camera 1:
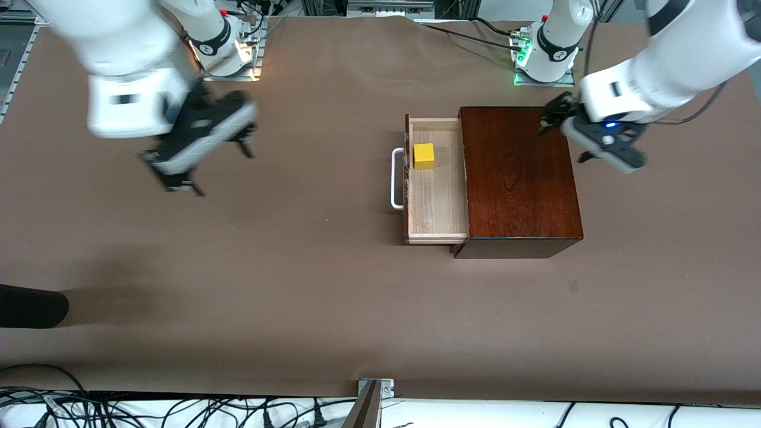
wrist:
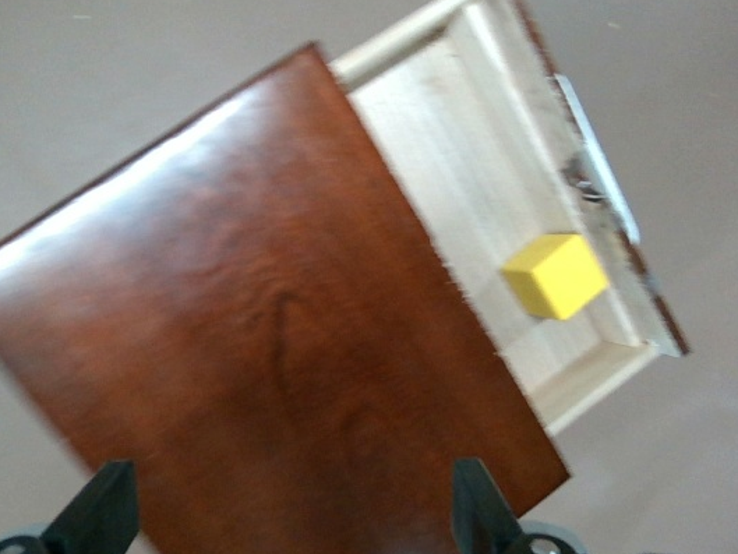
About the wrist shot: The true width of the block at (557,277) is 2.6 inches.
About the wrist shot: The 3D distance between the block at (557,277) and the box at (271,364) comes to 9.2 inches.
